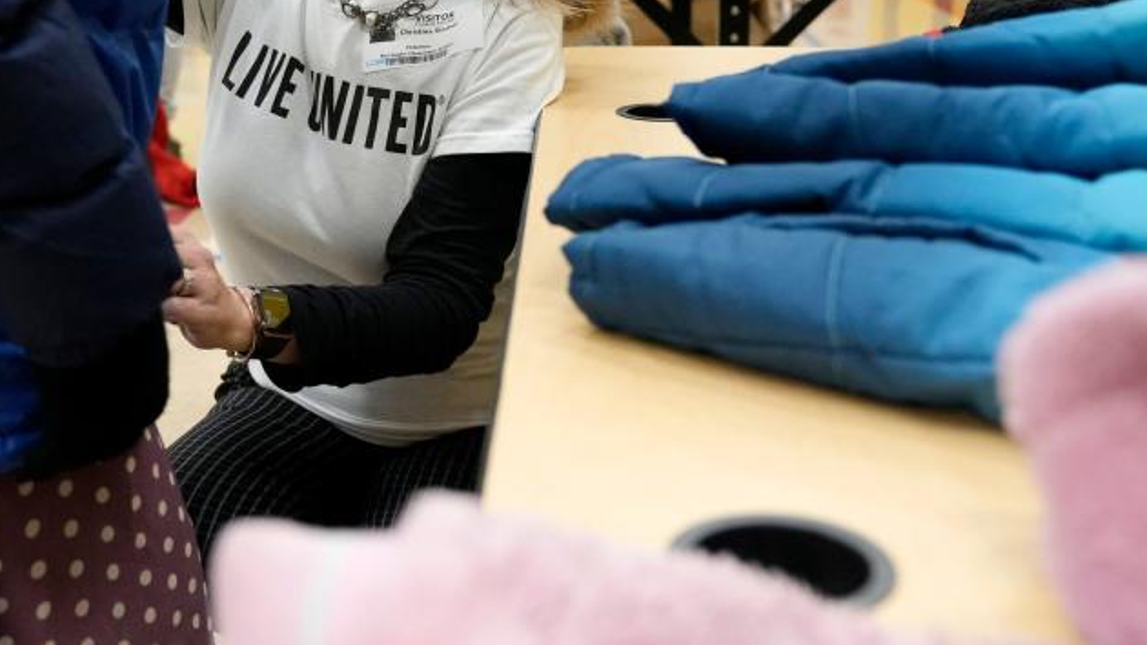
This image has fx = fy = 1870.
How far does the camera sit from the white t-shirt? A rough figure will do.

6 feet

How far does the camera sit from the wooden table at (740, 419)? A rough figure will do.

4 feet

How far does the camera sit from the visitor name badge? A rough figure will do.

6 feet

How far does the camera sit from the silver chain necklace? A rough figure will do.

7 feet

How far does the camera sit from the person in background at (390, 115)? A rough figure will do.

6 feet

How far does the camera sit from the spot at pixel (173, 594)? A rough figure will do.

5 feet

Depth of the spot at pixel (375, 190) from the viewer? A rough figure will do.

6 feet

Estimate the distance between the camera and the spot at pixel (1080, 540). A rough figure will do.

3 feet

